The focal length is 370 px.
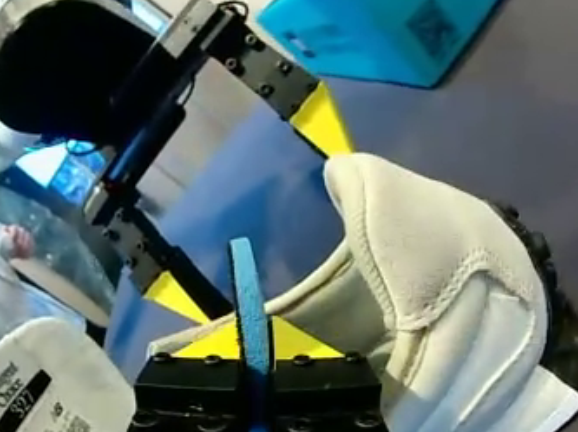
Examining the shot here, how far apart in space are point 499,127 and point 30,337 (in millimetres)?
280

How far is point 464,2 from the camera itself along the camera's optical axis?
26.7 centimetres

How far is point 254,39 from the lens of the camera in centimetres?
14.4

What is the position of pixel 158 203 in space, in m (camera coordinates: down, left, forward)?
(-0.066, 0.776, 2.091)

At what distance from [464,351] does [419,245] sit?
3.1cm

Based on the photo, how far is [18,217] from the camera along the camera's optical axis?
6.492 feet

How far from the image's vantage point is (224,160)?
2.392 feet

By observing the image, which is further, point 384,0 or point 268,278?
point 268,278

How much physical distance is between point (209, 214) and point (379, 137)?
0.357 meters

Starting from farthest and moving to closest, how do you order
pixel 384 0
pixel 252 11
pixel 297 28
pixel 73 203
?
pixel 73 203, pixel 252 11, pixel 297 28, pixel 384 0

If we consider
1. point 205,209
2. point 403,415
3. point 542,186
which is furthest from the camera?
point 205,209

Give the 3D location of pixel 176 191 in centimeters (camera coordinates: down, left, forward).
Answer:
(-13.9, 66.4, 208.5)

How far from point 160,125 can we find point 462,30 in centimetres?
27.9

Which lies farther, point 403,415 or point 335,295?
point 335,295

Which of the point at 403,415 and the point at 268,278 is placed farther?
the point at 268,278

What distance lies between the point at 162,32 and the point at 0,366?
160 mm

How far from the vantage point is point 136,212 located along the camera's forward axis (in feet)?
0.587

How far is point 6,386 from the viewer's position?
9.7cm

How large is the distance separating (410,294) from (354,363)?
0.071ft

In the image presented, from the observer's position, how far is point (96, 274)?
218.6cm

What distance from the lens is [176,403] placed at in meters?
0.072

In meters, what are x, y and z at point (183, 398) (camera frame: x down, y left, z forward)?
(0.041, 0.023, 0.072)

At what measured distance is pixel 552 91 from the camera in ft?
0.600
